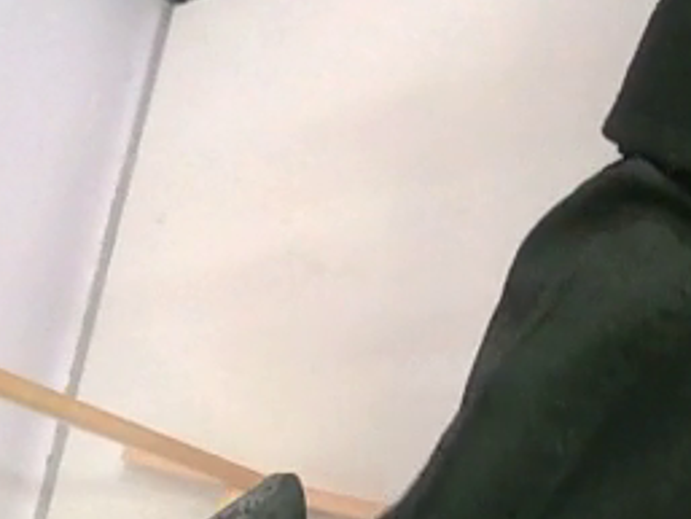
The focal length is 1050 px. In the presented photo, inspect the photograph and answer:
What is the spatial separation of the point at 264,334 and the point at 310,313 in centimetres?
4.1

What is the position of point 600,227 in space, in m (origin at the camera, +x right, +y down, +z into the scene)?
(0.036, -0.005, 0.147)

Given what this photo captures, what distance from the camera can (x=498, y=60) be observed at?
0.741 meters

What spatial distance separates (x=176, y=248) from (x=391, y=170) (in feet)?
0.690

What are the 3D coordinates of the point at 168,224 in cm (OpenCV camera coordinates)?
(-14.0, -2.6, 89.6)

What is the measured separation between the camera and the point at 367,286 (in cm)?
72.5

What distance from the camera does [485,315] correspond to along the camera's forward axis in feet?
2.132

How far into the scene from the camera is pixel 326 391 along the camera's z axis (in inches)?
27.76

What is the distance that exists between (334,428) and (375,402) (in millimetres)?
34

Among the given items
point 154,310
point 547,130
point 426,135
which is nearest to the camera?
point 547,130

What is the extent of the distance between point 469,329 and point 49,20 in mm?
508

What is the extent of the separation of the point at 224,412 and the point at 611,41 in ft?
1.208

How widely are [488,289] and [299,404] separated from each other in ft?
0.510

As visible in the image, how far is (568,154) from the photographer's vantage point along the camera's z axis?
664mm

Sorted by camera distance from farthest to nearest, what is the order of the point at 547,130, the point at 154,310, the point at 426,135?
the point at 154,310, the point at 426,135, the point at 547,130

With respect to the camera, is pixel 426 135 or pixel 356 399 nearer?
pixel 356 399

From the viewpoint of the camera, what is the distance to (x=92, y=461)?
827 millimetres

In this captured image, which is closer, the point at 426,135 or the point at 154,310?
the point at 426,135

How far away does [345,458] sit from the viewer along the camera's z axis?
2.194 feet

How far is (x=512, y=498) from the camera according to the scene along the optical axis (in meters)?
0.138

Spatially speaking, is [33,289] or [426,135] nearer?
[426,135]

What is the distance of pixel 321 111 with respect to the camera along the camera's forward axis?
32.94 inches

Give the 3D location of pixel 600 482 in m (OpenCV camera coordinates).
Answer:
(0.037, 0.032, 0.145)
